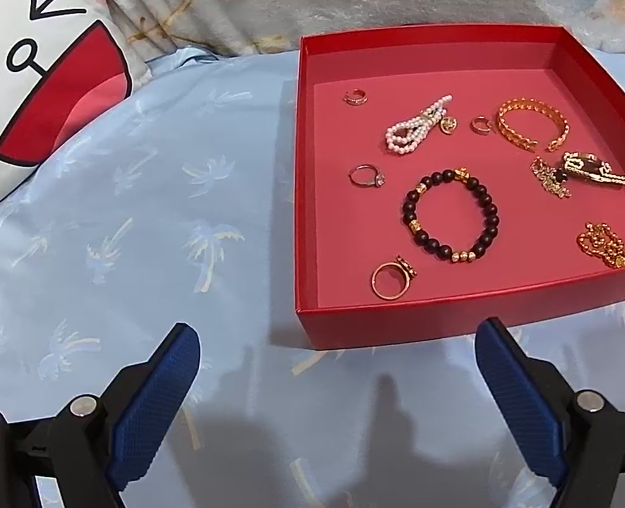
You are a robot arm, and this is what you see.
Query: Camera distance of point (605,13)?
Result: 27 centimeters
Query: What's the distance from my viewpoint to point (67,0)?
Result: 30 centimeters
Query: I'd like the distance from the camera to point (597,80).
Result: 22 centimeters
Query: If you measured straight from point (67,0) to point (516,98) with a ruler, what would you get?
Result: 47 centimeters
